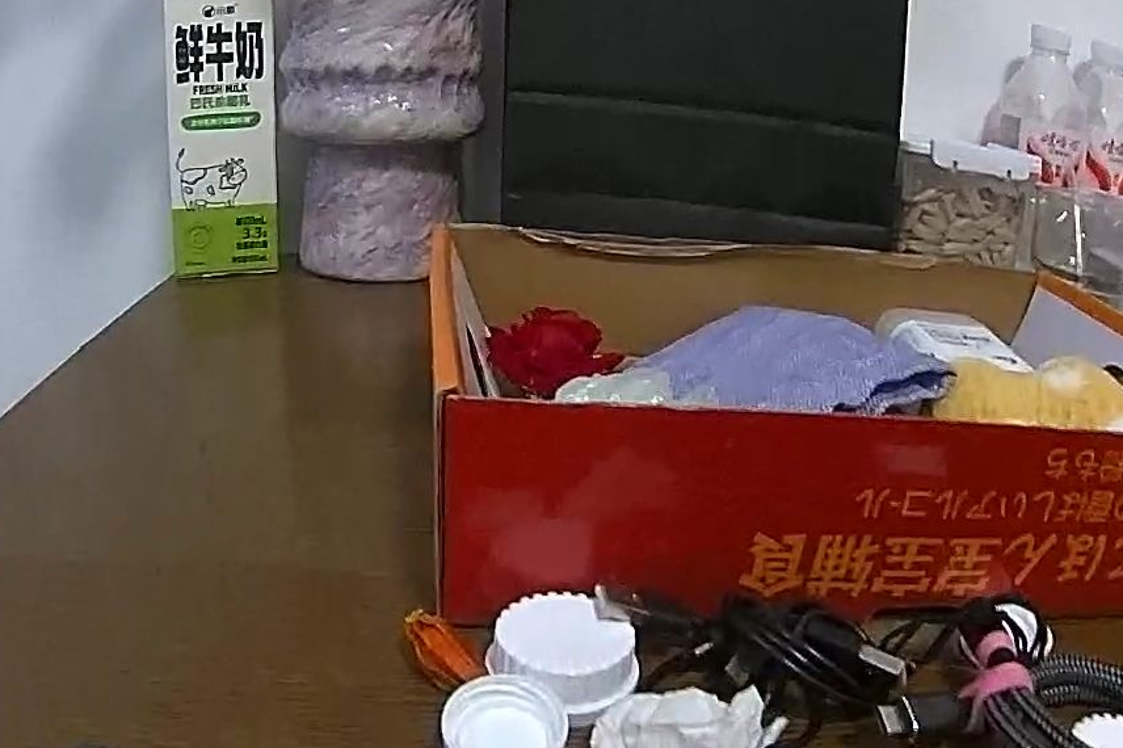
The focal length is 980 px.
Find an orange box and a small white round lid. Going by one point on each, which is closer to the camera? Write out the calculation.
Orange box: at (863, 513), depth ≈ 25.9 cm
Small white round lid: at (507, 726), depth ≈ 22.8 cm
Depths: 22.8 < 25.9
Answer: small white round lid
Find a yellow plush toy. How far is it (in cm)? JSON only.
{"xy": [1068, 395], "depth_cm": 32.4}
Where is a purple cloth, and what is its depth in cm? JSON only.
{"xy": [761, 358], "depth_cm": 38.8}
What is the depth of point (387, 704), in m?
0.253
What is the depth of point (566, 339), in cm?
40.8
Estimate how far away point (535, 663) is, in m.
0.243
